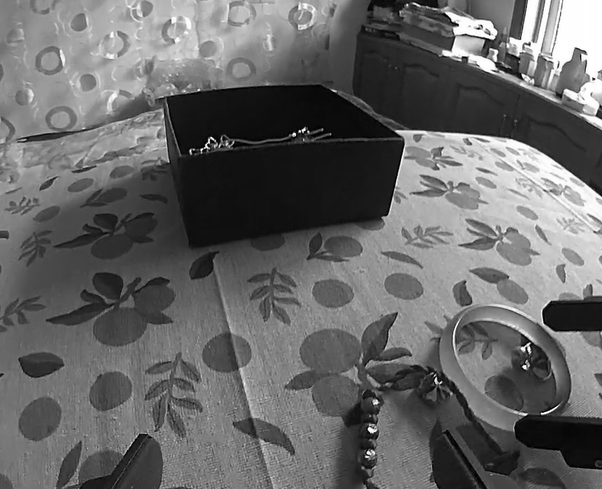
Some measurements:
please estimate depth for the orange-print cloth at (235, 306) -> 18.4 cm, roughly.
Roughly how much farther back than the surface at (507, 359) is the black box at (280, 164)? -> It's 3.5 cm farther away.
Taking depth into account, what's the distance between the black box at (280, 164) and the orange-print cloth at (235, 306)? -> I get 7.6 cm.
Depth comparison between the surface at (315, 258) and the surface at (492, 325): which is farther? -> The surface at (315, 258) sits farther back.
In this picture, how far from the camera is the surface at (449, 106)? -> I'd estimate 162.0 cm.
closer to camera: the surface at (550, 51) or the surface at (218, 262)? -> The closer one is the surface at (218, 262).
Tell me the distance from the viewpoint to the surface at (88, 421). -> It's roughly 12.8 cm from the lens.
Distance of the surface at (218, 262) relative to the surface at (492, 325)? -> Just about 14.8 cm.
